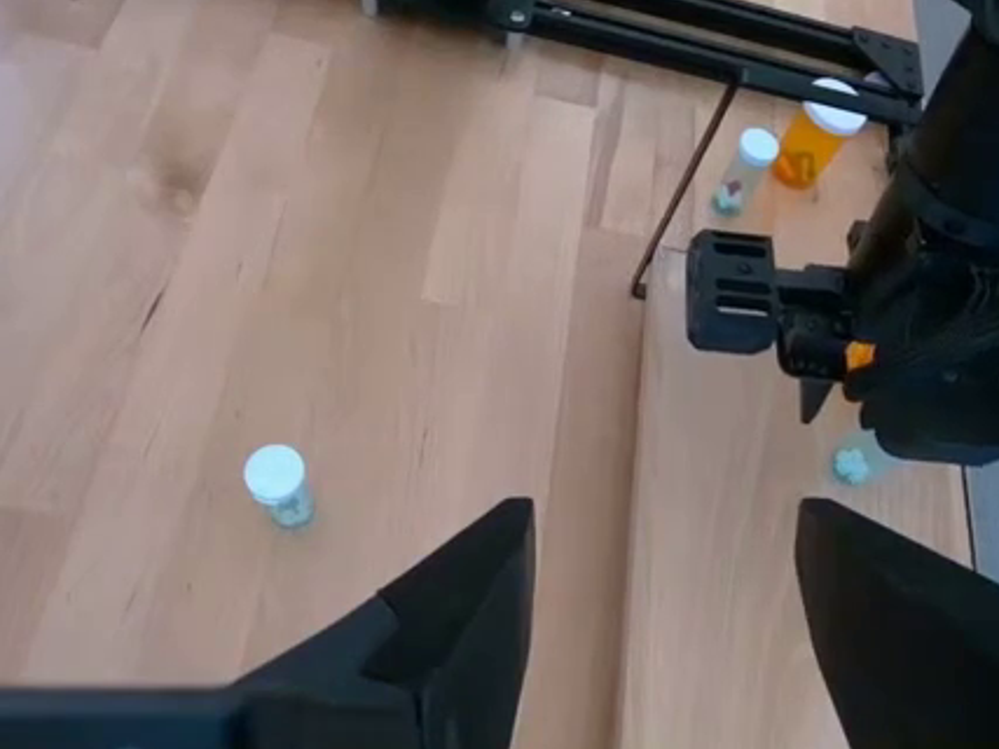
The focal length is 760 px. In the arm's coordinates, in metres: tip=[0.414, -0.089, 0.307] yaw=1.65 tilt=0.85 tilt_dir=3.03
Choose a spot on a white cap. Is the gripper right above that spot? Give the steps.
White cap: pixel (274, 464)
Spot straight below the gripper: (475, 715)
Gap right in the picture ~ -0.106 m
Gap up in the picture ~ 0.101 m
Picture right, in the arm's axes = (cos(yaw), sin(yaw)) = (cos(1.65), sin(1.65)) = (-0.079, 0.997)
Picture up, in the arm's axes = (-sin(yaw), cos(yaw)) = (-0.997, -0.079)
Move = gap right * picture right + gap up * picture up = -0.106 * (-0.079, 0.997) + 0.101 * (-0.997, -0.079) = (-0.092, -0.114) m
Goal = tip + move = (0.414, -0.089) + (-0.092, -0.114) = (0.322, -0.203) m
Length of the move = sqrt((-0.092)**2 + (-0.114)**2) = 0.146 m
Lined up (within 0.02 m)? 0.146 >= 0.02, so no
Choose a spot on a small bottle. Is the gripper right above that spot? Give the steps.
Small bottle: pixel (759, 143)
Spot straight below the gripper: (475, 715)
Gap right in the picture ~ 0.154 m
Gap up in the picture ~ 0.349 m
Picture right, in the arm's axes = (cos(yaw), sin(yaw)) = (cos(1.65), sin(1.65)) = (-0.079, 0.997)
Picture up, in the arm's axes = (-sin(yaw), cos(yaw)) = (-0.997, -0.079)
Move = gap right * picture right + gap up * picture up = 0.154 * (-0.079, 0.997) + 0.349 * (-0.997, -0.079) = (-0.360, 0.126) m
Goal = tip + move = (0.414, -0.089) + (-0.360, 0.126) = (0.054, 0.037) m
Length of the move = sqrt((-0.360)**2 + 0.126**2) = 0.381 m
Lined up (within 0.02 m)? 0.381 >= 0.02, so no
